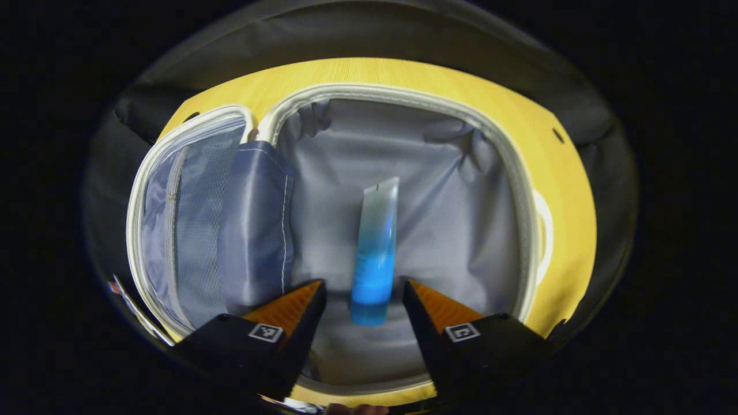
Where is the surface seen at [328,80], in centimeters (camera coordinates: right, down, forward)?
(-5.9, -22.5, 21.2)

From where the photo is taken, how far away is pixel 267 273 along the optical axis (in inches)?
3.73

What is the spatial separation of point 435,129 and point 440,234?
11.7 cm

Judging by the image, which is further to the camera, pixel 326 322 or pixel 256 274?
pixel 326 322

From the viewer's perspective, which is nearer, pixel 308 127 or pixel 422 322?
pixel 422 322

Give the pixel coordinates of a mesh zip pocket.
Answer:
(190, 219)

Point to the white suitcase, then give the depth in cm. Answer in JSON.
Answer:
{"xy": [496, 138], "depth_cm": 12.8}

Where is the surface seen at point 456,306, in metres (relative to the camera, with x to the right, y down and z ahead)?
(0.058, 0.070, 0.094)

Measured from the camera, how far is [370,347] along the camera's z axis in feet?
0.407

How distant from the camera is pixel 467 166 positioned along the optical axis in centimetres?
16.9

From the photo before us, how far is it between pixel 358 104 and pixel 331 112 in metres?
0.026

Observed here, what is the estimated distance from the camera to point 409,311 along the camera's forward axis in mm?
121

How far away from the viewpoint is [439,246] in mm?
159

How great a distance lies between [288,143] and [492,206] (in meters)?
0.192

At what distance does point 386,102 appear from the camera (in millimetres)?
131

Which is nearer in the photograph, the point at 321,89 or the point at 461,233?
the point at 321,89

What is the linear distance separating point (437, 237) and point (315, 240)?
0.357ft

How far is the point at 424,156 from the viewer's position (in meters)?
0.175

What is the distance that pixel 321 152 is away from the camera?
0.159m
